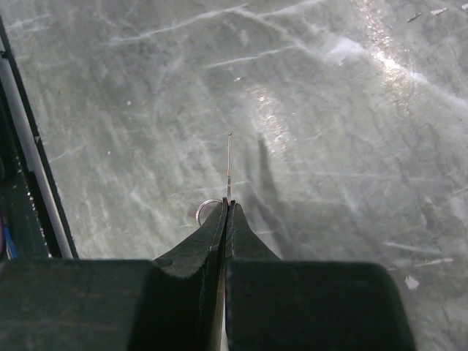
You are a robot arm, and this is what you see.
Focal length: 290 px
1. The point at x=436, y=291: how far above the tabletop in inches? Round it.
0
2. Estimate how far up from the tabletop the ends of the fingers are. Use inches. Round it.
1
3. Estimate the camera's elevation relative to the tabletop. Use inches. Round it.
6
